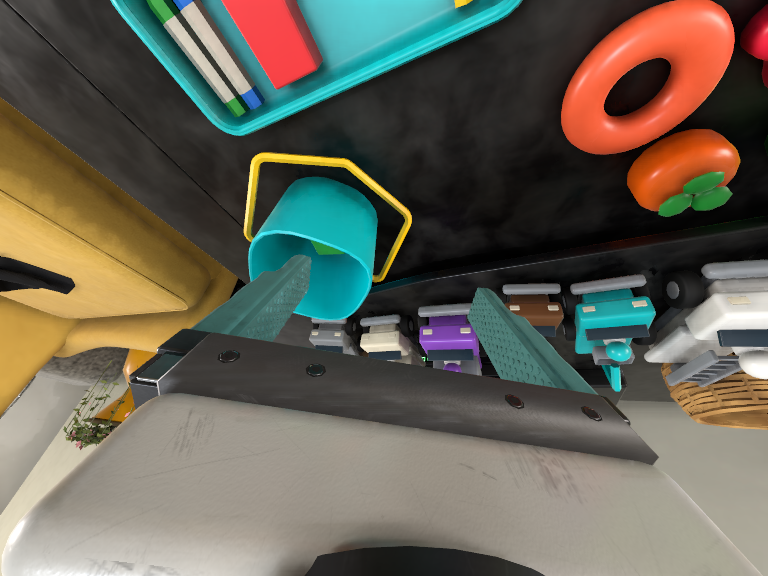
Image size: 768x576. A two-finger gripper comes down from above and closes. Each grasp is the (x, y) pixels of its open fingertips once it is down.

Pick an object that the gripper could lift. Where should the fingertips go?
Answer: [[614, 193], [757, 140]]

